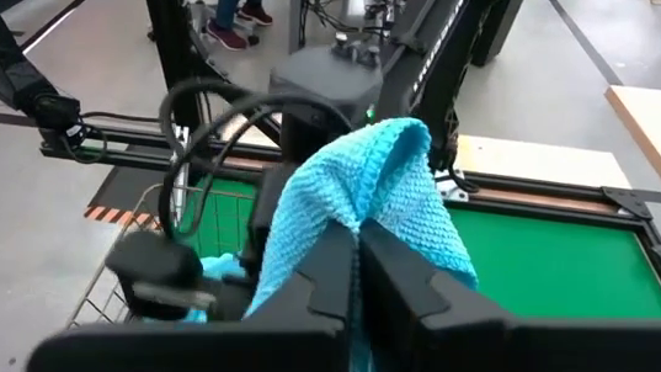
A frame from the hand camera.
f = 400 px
From where the picture was taken, the point at <545, 355> is about 4 centimeters away.
From where the picture was taken, the point at <576, 93> is about 257 centimeters away.
In this photo, of the point at <516, 171> and the point at <14, 175>, the one closer to the camera is the point at <516, 171>.
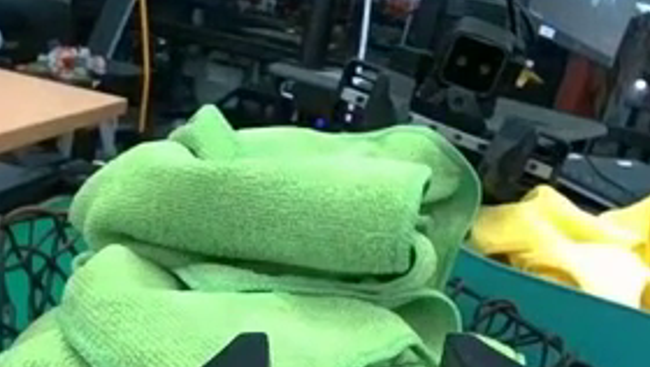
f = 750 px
From where the picture was taken, the point at <56, 10> is about 241 centimeters away.
From where the picture was taken, the point at <509, 94> is about 66 centimeters away.
In this photo, of the point at <549, 217> and the point at <237, 168>, the one closer to the camera is the point at <237, 168>.
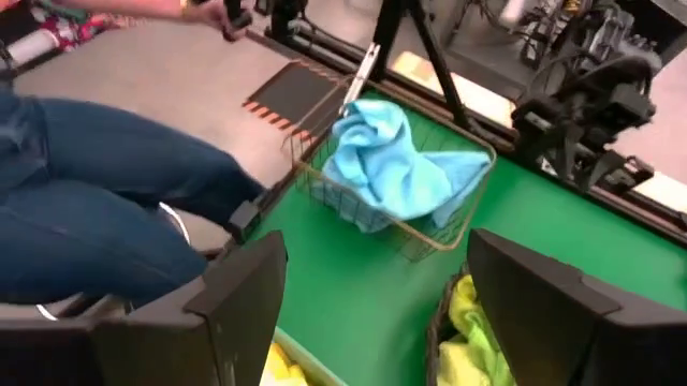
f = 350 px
From where the picture was taken, the point at <667, 103> is about 241 centimeters away.
From where the picture was taken, the point at <166, 113> is about 175 centimeters away.
In this photo, of the point at <570, 113> and the point at <561, 212>, the one closer to the camera is the point at <570, 113>.
